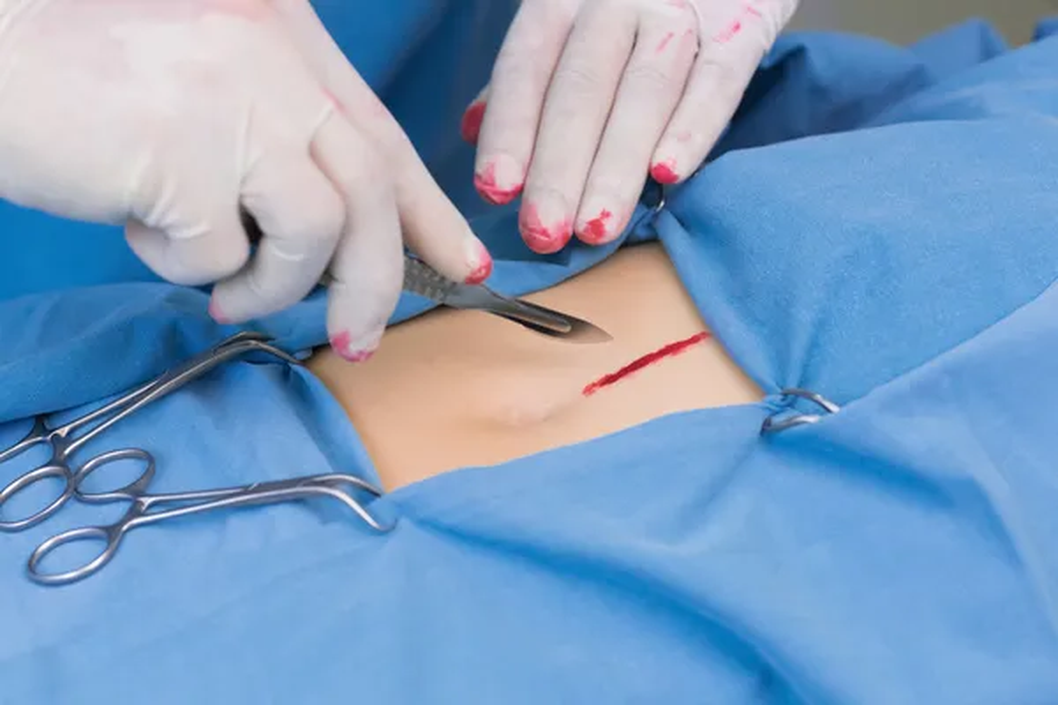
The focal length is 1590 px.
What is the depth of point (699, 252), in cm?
61.9
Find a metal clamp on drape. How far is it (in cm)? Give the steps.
Location: (794, 415)
Opposite edges: (760, 425), (827, 399)
Size in pixels = √((827 − 760)² + (425 − 399)²) = 72 px
True size ≈ 2.4 cm
Depth = focal length × true size / size in pixels = 1590 × 2.4 / 72 = 53.0 cm
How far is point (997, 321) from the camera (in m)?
0.554
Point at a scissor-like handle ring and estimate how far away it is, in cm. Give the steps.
Location: (74, 538)
Opposite edges: (27, 573), (120, 534)
Size in pixels = √((120 − 27)² + (573 − 534)²) = 101 px
True size ≈ 3.2 cm
Depth = focal length × true size / size in pixels = 1590 × 3.2 / 101 = 50.4 cm
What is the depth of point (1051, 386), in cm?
54.5
